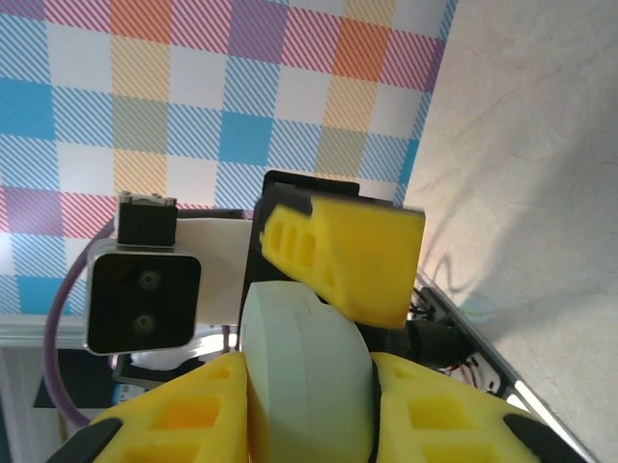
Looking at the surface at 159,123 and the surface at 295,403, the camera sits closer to the surface at 295,403.
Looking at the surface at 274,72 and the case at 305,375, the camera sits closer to the case at 305,375.
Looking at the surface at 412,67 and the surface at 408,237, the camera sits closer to the surface at 408,237.
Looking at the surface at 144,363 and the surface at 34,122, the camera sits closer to the surface at 144,363.
